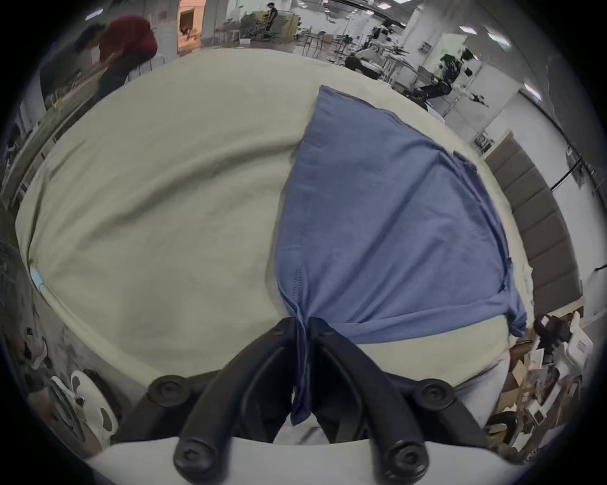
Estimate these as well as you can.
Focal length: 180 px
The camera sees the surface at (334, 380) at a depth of 7 cm.
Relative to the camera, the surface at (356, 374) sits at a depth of 6 cm.
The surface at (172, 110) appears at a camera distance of 16 cm.
